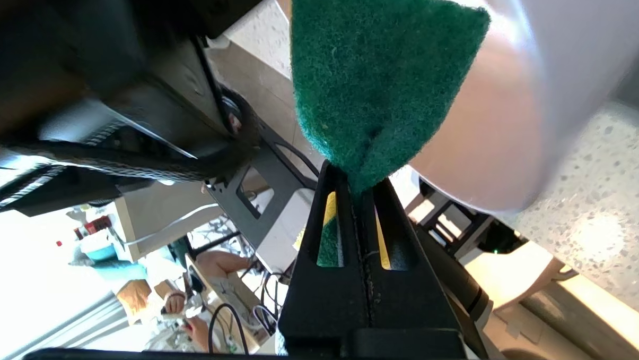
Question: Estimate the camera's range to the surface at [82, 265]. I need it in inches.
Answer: 139.2 inches

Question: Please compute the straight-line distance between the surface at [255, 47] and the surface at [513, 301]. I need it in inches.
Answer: 40.5 inches

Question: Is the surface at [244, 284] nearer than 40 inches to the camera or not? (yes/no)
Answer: no

